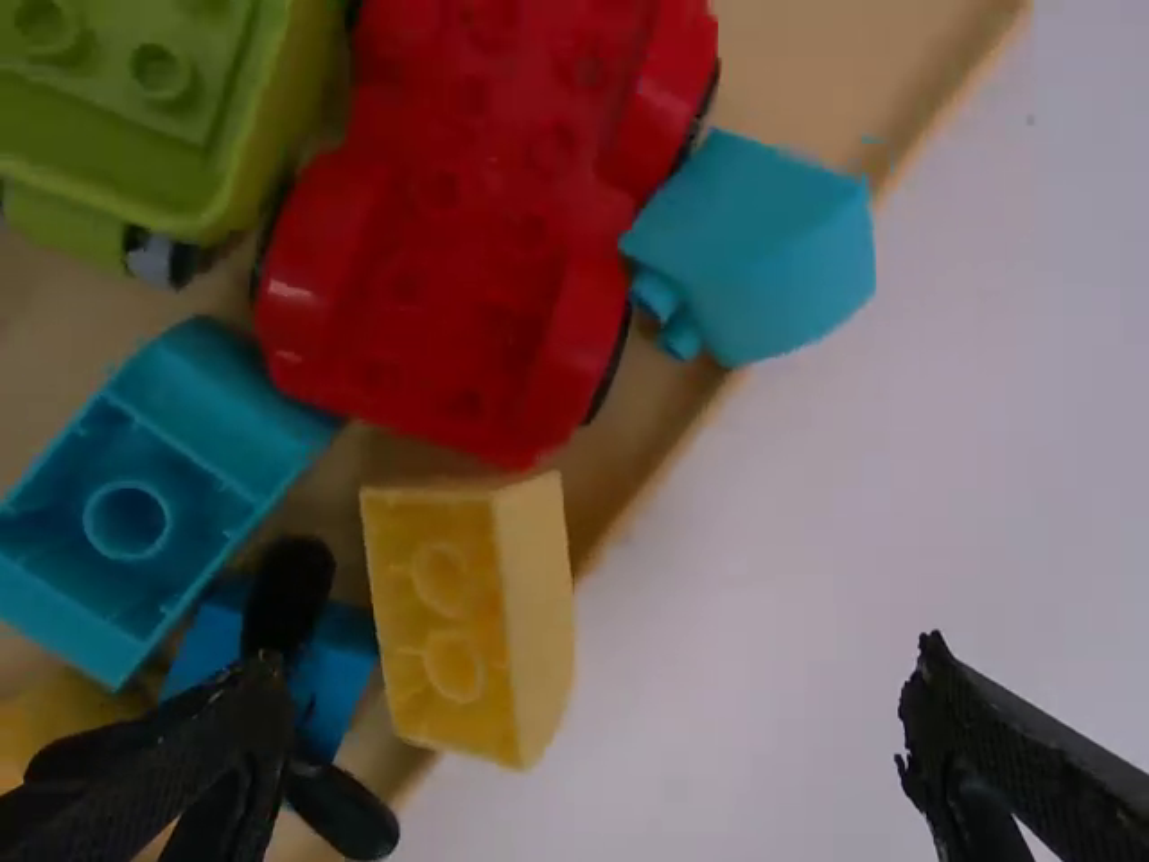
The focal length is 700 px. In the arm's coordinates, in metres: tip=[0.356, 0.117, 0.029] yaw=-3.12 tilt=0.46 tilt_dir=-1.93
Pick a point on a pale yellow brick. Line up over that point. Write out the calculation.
Pale yellow brick: at (473, 618)
Spot straight below the gripper: (564, 631)
Gap right in the image: about -0.016 m
Gap up in the image: about 0.003 m
Image right, in the arm's axes = (cos(yaw), sin(yaw)) = (cos(-3.12), sin(-3.12)) = (-1.000, -0.022)
Image up, in the arm's axes = (-sin(yaw), cos(yaw)) = (0.022, -1.000)
Move = gap right * image right + gap up * image up = -0.016 * (-1.000, -0.022) + 0.003 * (0.022, -1.000) = (0.016, -0.003) m
New position = tip + move = (0.356, 0.117) + (0.016, -0.003) = (0.372, 0.114) m
Length of the move = sqrt(0.016^2 + (-0.003)^2) = 0.016 m
Lined up to begin with (within 0.02 m)? 0.016 < 0.02, so yes
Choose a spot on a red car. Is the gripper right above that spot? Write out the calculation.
Red car: at (476, 236)
Spot straight below the gripper: (564, 631)
Gap right in the image: about -0.015 m
Gap up in the image: about 0.067 m
Image right, in the arm's axes = (cos(yaw), sin(yaw)) = (cos(-3.12), sin(-3.12)) = (-1.000, -0.022)
Image up, in the arm's axes = (-sin(yaw), cos(yaw)) = (0.022, -1.000)
Move = gap right * image right + gap up * image up = -0.015 * (-1.000, -0.022) + 0.067 * (0.022, -1.000) = (0.016, -0.067) m
New position = tip + move = (0.356, 0.117) + (0.016, -0.067) = (0.372, 0.050) m
Length of the move = sqrt(0.016^2 + (-0.067)^2) = 0.069 m
Lined up (within 0.02 m)? 0.069 >= 0.02, so no
